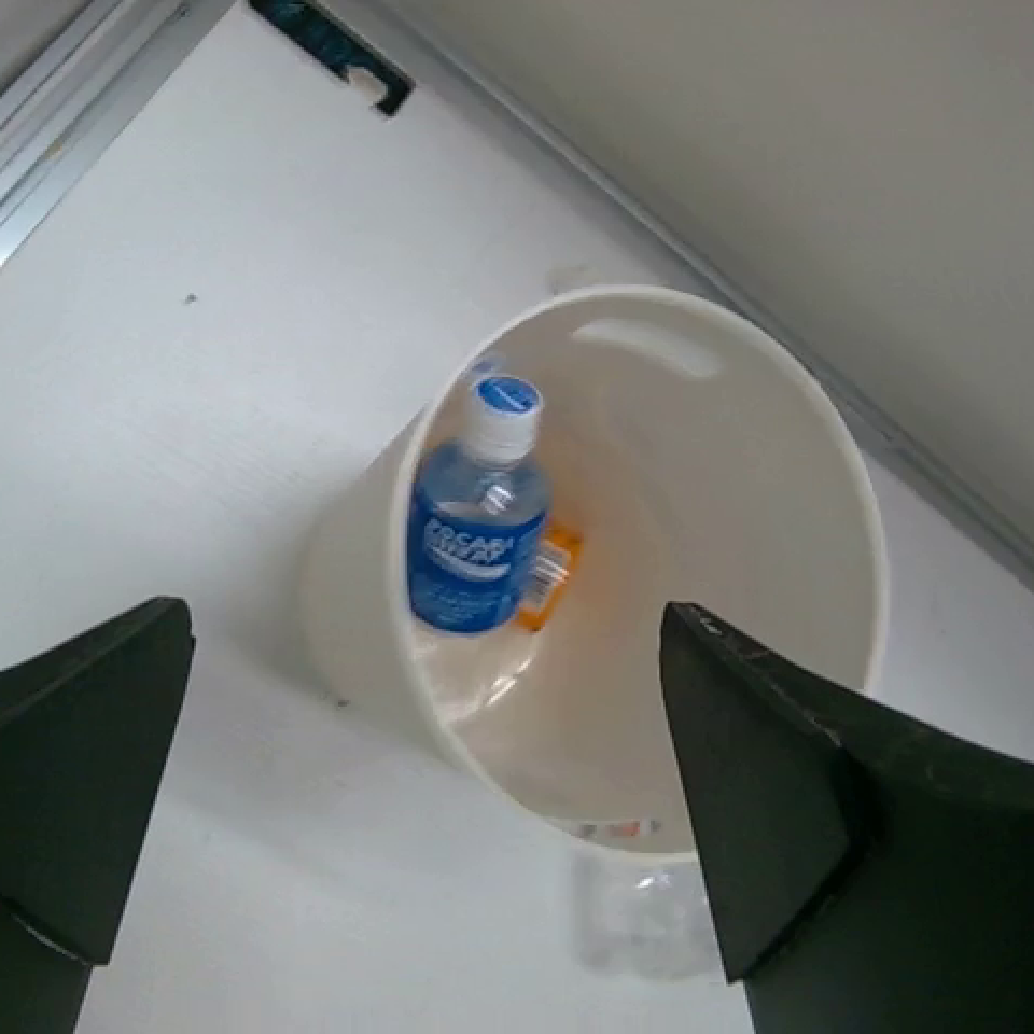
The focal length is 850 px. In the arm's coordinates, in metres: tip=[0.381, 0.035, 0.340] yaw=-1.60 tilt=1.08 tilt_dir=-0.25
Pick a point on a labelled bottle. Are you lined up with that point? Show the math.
Labelled bottle: at (479, 500)
Going straight down, the gripper lands at: (207, 644)
Error right in the image ≈ 0.087 m
Error up in the image ≈ 0.058 m
Image right, in the arm's axes = (cos(yaw), sin(yaw)) = (cos(-1.60), sin(-1.60)) = (-0.029, -1.000)
Image up, in the arm's axes = (-sin(yaw), cos(yaw)) = (1.000, -0.029)
Move = error right · image right + error up · image up = 0.087 · (-0.029, -1.000) + 0.058 · (1.000, -0.029) = (0.055, -0.089) m
Goal = tip + move = (0.381, 0.035) + (0.055, -0.089) = (0.436, -0.054) m
Distance to move = √(0.055² + (-0.089)²) = 0.105 m
Lined up (within 0.02 m)? 0.105 ≥ 0.02, so no
